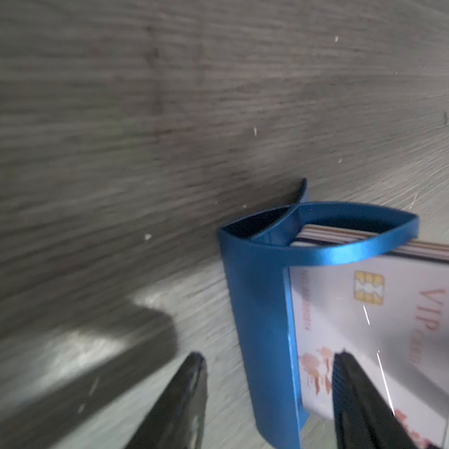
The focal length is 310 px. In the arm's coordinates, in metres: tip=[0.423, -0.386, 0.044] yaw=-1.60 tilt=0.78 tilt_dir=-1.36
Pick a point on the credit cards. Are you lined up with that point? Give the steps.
Credit cards: pixel (385, 315)
Where the gripper would land if it went straight down: (213, 336)
Offset right in the picture ~ 0.034 m
Offset up in the picture ~ 0.015 m
Picture right, in the arm's axes = (cos(yaw), sin(yaw)) = (cos(-1.60), sin(-1.60)) = (-0.029, -1.000)
Picture up, in the arm's axes = (-sin(yaw), cos(yaw)) = (1.000, -0.029)
Move = offset right * picture right + offset up * picture up = 0.034 * (-0.029, -1.000) + 0.015 * (1.000, -0.029) = (0.014, -0.034) m
Goal = tip + move = (0.423, -0.386) + (0.014, -0.034) = (0.437, -0.420) m
Distance to move = sqrt(0.014**2 + (-0.034)**2) = 0.037 m
Lined up (within 0.02 m)? 0.037 >= 0.02, so no
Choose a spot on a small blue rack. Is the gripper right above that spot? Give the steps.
Small blue rack: pixel (258, 338)
Where the gripper would land if it went straight down: (213, 336)
Offset right in the picture ~ 0.011 m
Offset up in the picture ~ 0.000 m
Picture right, in the arm's axes = (cos(yaw), sin(yaw)) = (cos(-1.60), sin(-1.60)) = (-0.029, -1.000)
Picture up, in the arm's axes = (-sin(yaw), cos(yaw)) = (1.000, -0.029)
Move = offset right * picture right + offset up * picture up = 0.011 * (-0.029, -1.000) + 0.000 * (1.000, -0.029) = (0.000, -0.011) m
Goal = tip + move = (0.423, -0.386) + (0.000, -0.011) = (0.423, -0.397) m
Distance to move = sqrt(0.000**2 + (-0.011)**2) = 0.011 m
Lined up (within 0.02 m)? 0.011 < 0.02, so yes
